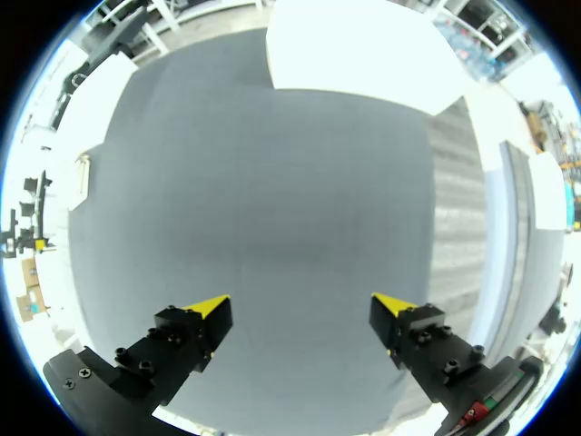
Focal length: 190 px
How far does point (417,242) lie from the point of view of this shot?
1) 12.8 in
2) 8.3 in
1
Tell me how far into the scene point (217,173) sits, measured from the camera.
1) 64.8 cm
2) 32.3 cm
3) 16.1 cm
2
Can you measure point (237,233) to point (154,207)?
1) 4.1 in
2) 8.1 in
2
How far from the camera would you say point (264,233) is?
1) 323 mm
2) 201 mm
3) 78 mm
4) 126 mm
1
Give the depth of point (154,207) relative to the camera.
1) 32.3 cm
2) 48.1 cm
1
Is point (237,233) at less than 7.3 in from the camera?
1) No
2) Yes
1
